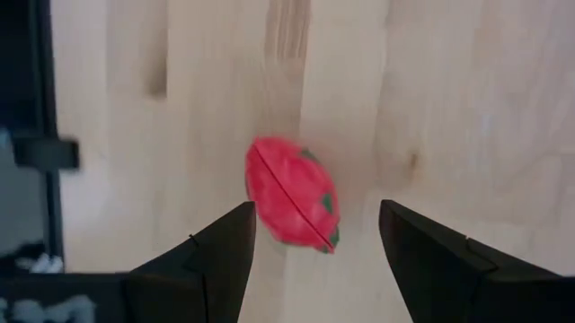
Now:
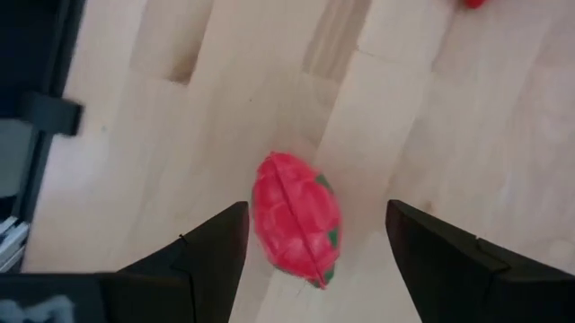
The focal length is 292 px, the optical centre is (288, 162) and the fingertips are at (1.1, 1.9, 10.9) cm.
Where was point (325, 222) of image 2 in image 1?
[317, 192]
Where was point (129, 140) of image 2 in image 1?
[127, 161]
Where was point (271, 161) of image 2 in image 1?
[256, 149]
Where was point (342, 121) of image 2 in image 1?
[315, 94]
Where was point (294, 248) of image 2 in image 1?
[294, 222]
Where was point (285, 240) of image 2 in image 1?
[283, 216]
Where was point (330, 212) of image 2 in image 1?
[320, 182]
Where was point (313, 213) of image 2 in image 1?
[304, 187]
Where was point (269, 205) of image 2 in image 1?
[262, 188]
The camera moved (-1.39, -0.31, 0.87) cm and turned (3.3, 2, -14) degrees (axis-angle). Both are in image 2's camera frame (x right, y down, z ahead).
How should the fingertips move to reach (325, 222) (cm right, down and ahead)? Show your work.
Match in image 1: (317, 192)
Lens distortion: small
With the camera's turn undone = (317, 192) rotated by (-3.3, -2, 14) degrees = (297, 214)
Shift in x = 297 − 325 = -28 px
Pixels from centre = 297 − 288 = 9 px
Depth = (focal length × move right − pixels from centre × move ahead) ÷ shift = (292 × (-1.39) − 9 × 0.87) ÷ (-28) = (-405.88 − 7.83) ÷ (-28) = -413.71 ÷ (-28) = 14.8 cm
Right of the camera = (x − centre x) × depth ÷ focal length = (325 − 288) × 14.8 ÷ 292 = 1.9 cm
Down from the camera = (y − centre y) × depth ÷ focal length = (222 − 162) × 14.8 ÷ 292 = 3.0 cm
From the fingertips = (right, down, depth) − fingertips = (1.9, 3.0, 14.8) − (1.1, 1.9, 10.9) = (0.8, 1.1, 3.9) cm
Between the fingers? no
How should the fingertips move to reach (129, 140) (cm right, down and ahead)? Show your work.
Match in image 1: (127, 161)
Lens distortion: small
With the camera's turn undone = (127, 161) rotated by (-3.3, -2, 14) degrees = (117, 137)
Shift in x = 117 − 129 = -12 px
Pixels from centre = 117 − 288 = -171 px
Depth = (focal length × move right − pixels from centre × move ahead) ÷ shift = (292 × (-1.39) − (-171) × 0.87) ÷ (-12) = (-405.88 − (-148.77)) ÷ (-12) = -257.11 ÷ (-12) = 21.4 cm
Right of the camera = (x − centre x) × depth ÷ focal length = (129 − 288) × 21.4 ÷ 292 = -11.7 cm
Down from the camera = (y − centre y) × depth ÷ focal length = (140 − 162) × 21.4 ÷ 292 = -1.6 cm
From the fingertips = (right, down, depth) − fingertips = (-11.7, -1.6, 21.4) − (1.1, 1.9, 10.9) = (-12.8, -3.5, 10.5) cm
Between the fingers? no
